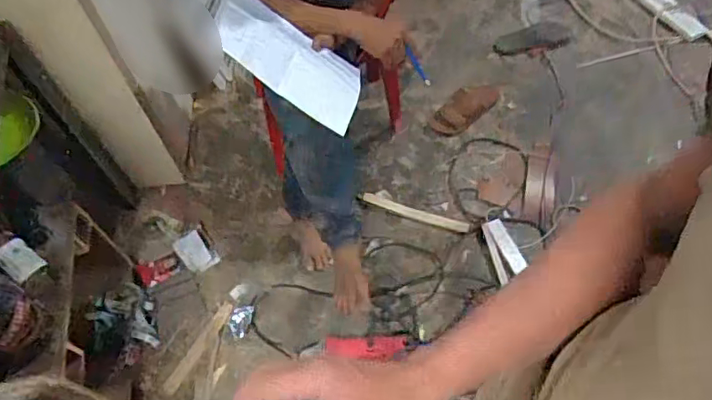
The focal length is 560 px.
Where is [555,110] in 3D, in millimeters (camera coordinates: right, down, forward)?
(632, -285, 1759)

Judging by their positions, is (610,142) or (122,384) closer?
(122,384)

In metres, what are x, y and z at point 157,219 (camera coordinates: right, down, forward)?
(-0.581, 0.058, 1.626)

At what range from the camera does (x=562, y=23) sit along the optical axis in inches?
75.01

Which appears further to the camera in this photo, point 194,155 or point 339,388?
point 194,155

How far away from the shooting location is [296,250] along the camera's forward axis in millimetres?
1602

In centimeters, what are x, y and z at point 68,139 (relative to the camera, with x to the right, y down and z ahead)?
(-75.8, -16.0, 146.5)

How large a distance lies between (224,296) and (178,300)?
0.12 m

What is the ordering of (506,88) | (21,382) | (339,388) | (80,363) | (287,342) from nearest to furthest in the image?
(339,388) < (21,382) < (80,363) < (287,342) < (506,88)

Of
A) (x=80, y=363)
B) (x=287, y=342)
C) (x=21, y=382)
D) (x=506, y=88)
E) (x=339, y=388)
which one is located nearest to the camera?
(x=339, y=388)

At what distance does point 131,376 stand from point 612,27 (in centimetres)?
183.1

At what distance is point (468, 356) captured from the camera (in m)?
0.42

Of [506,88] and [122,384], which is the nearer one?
[122,384]

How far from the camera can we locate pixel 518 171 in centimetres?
167.7

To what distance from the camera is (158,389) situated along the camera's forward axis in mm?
1375

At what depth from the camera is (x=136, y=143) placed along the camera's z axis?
60.45 inches

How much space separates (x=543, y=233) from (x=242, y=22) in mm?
999

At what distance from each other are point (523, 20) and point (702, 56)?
0.56 m

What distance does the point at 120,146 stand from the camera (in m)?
1.53

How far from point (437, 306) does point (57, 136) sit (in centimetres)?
109.5

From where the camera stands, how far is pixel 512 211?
1.61 m

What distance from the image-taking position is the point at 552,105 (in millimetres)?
1772

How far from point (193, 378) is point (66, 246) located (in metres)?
0.44
